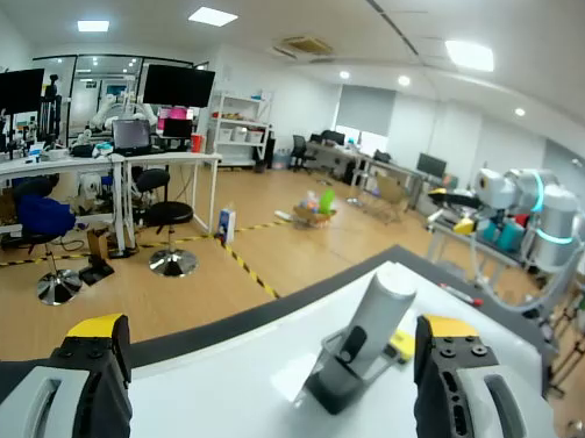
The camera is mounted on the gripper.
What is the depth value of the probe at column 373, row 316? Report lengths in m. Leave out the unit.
0.2
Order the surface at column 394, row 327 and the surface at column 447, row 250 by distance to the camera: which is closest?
surface at column 394, row 327
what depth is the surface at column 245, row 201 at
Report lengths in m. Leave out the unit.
3.2
